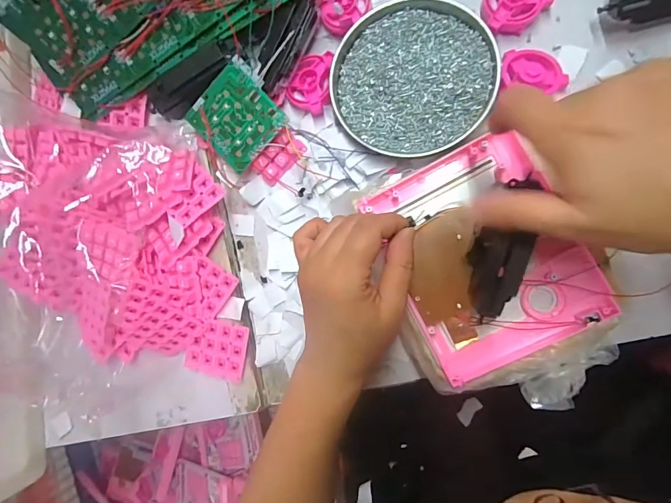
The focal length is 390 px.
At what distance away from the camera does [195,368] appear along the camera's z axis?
364 millimetres

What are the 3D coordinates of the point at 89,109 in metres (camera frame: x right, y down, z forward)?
(-0.237, -0.137, 0.371)

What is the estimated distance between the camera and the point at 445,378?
0.30 metres

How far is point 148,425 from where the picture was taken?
14.85 inches

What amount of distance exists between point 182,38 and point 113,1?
2.25 inches

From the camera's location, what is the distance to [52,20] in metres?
0.33

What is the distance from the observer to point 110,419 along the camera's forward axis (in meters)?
0.37

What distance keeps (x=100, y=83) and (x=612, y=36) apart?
454 millimetres

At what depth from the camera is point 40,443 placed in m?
0.40

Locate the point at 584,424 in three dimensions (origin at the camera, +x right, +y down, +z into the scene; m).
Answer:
(0.232, 0.162, 0.360)

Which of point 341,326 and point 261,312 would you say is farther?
point 261,312

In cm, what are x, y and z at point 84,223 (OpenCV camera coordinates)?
(-22.1, -2.5, 33.8)

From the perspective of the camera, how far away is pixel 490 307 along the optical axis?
273 mm

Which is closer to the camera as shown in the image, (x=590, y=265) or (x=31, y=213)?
(x=590, y=265)

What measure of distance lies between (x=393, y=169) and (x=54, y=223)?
305mm

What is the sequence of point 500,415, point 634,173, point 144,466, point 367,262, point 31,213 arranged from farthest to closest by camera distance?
point 144,466, point 500,415, point 31,213, point 367,262, point 634,173

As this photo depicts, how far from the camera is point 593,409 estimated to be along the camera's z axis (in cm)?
35.8

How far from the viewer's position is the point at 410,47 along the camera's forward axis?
0.34m

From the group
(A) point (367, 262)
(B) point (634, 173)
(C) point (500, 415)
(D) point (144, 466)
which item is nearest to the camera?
(B) point (634, 173)

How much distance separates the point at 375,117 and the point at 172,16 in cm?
19.6

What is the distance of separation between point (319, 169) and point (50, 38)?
0.854 ft

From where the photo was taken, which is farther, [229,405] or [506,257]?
[229,405]

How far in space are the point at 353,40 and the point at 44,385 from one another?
45.2cm
